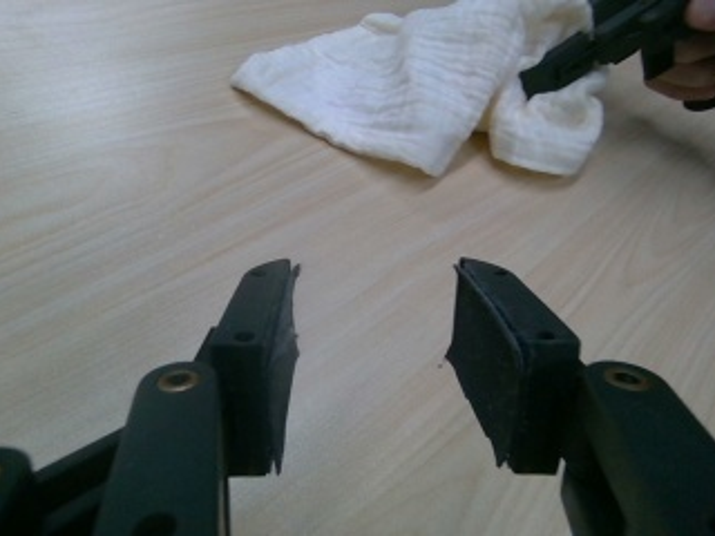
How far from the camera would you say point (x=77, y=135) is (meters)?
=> 0.206 m.
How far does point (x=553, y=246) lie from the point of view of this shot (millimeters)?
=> 256 mm.
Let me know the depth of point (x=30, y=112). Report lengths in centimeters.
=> 20.5 cm.
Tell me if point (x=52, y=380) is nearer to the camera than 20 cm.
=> Yes.
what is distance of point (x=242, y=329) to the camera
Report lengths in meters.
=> 0.076 m.
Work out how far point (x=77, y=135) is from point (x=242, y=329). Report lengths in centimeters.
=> 18.0 cm.
